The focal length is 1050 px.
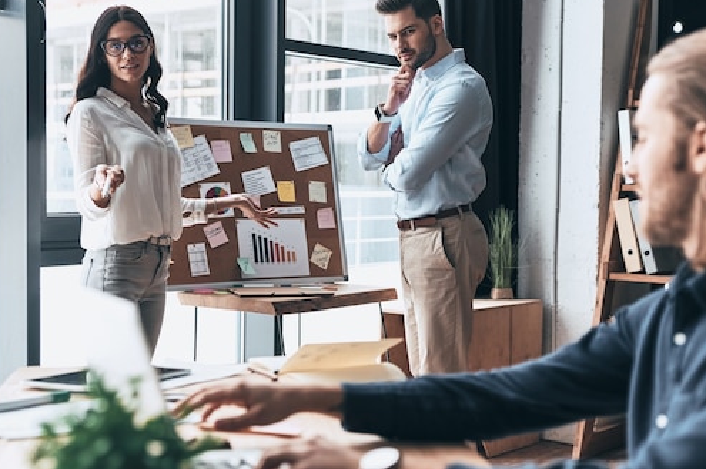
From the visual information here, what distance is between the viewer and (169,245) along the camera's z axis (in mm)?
3131

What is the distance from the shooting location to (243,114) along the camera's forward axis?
4.13 metres

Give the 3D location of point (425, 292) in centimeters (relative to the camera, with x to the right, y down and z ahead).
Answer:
(25, 20, 358)

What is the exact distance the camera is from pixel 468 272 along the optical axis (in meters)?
3.60

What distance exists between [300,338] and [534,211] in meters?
1.20

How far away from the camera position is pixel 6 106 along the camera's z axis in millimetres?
3356

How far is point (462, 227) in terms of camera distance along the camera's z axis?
11.7ft

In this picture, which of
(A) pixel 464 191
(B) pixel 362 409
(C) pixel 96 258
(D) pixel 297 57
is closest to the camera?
(B) pixel 362 409

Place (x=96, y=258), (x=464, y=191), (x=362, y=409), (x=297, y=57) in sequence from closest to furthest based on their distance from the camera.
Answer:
(x=362, y=409), (x=96, y=258), (x=464, y=191), (x=297, y=57)

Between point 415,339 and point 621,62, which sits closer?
point 415,339

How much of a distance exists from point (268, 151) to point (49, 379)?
2014mm

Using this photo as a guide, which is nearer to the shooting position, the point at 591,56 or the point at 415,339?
the point at 415,339

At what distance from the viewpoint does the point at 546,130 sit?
4.64 m

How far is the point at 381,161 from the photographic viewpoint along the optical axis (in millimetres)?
3852

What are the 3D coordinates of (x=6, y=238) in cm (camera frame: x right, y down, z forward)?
(-111, 1, 337)

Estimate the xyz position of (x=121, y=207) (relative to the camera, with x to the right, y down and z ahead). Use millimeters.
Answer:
(-648, -76, 2946)

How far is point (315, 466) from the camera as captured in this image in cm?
110

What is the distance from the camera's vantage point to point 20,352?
3.36 metres

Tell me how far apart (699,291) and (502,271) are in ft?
11.3

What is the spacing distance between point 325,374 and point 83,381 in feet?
1.42

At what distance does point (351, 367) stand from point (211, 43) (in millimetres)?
2618

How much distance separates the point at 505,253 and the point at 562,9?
1.08m

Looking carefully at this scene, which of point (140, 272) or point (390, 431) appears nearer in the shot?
point (390, 431)
